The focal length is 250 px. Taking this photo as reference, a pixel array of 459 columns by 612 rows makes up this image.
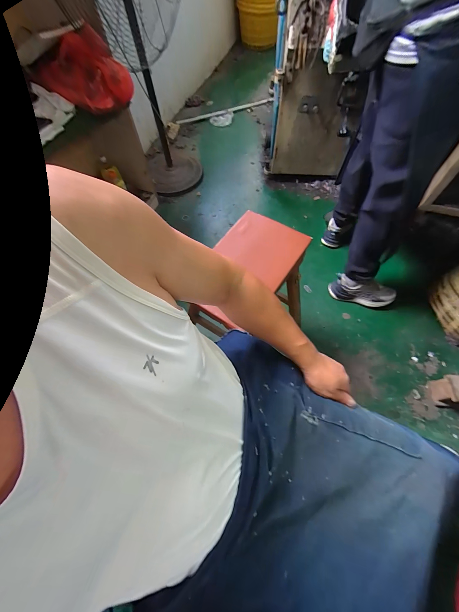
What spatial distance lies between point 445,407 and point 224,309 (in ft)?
3.643

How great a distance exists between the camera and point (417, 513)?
1.406 feet

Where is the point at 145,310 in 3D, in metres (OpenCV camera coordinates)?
(-0.077, 0.004, 0.230)

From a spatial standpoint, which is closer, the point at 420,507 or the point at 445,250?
the point at 420,507

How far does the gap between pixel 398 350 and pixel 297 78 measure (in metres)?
1.254

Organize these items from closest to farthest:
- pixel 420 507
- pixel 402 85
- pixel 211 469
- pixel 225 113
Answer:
pixel 211 469 < pixel 420 507 < pixel 402 85 < pixel 225 113

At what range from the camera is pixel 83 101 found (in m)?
0.858

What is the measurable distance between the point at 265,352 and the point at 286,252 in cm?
35.8

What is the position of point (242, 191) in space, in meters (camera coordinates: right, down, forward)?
(0.082, -0.734, 1.613)

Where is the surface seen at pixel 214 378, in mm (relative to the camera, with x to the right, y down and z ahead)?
(-18, 89, 307)

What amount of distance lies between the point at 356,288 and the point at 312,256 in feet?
1.052

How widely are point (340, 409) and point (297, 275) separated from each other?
46.2cm

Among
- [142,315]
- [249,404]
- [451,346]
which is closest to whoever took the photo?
[142,315]

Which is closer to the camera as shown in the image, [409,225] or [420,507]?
[420,507]

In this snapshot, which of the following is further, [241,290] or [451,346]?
[451,346]

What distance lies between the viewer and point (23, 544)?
0.176 m

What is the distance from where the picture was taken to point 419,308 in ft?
4.006

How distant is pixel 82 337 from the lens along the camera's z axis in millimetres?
188

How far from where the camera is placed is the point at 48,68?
2.566ft

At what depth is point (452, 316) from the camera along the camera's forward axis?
1.083m

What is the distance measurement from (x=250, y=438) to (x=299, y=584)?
25.3 cm

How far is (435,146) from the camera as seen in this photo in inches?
26.94

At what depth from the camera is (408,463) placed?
441 mm
